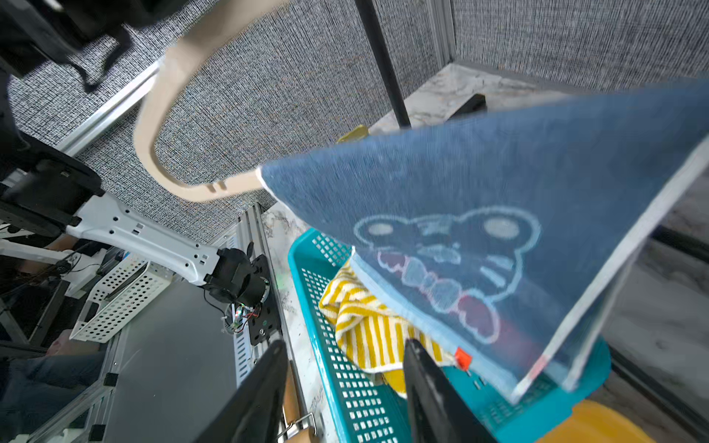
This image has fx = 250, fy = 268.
Query: Which is closer to the hand's fingertips, the basket at <356, 407> or the blue towel at <479, 183>?
Result: blue towel
